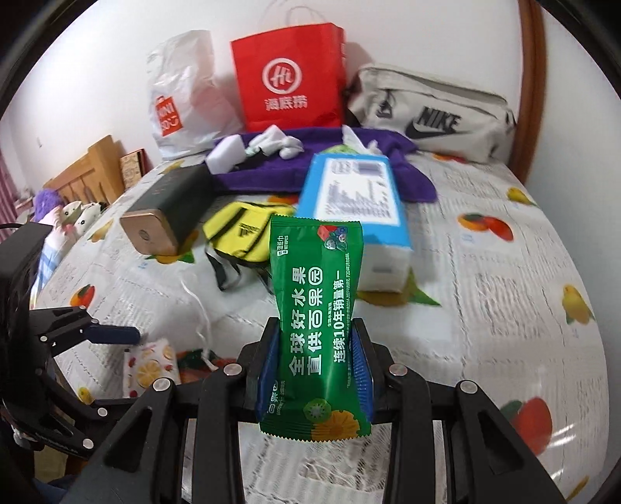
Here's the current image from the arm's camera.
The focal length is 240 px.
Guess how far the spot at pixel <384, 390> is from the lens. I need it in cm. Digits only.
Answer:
7.1
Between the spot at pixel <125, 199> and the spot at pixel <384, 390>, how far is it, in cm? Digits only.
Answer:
58.4
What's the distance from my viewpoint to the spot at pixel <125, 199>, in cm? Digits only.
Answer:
39.6
